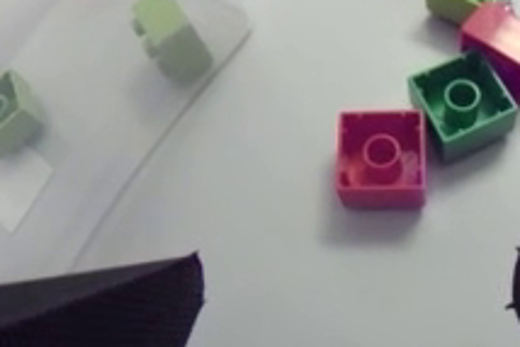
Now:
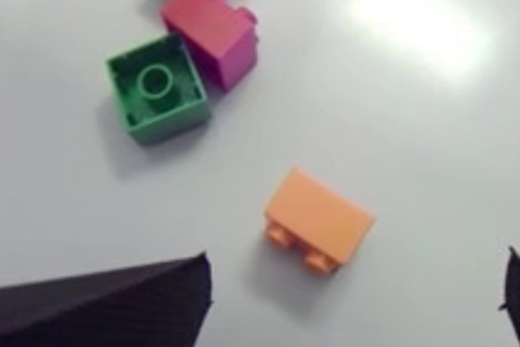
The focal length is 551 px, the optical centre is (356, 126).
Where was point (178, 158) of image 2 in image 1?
[480, 172]
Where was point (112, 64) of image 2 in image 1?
[416, 81]
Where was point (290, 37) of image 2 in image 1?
out of view
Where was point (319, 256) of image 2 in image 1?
out of view
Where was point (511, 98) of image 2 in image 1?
out of view
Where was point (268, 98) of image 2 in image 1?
out of view
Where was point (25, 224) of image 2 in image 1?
[318, 247]
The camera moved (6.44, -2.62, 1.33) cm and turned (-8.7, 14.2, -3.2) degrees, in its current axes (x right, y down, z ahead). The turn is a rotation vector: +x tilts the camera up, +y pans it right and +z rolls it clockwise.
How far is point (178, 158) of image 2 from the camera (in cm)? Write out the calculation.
Match in image 1: (480, 172)
Lens distortion: too large to triangulate
Estimated depth: about 20.6 cm
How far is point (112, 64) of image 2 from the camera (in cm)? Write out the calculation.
Match in image 1: (416, 81)
Lens distortion: too large to triangulate
Estimated depth: about 19.3 cm
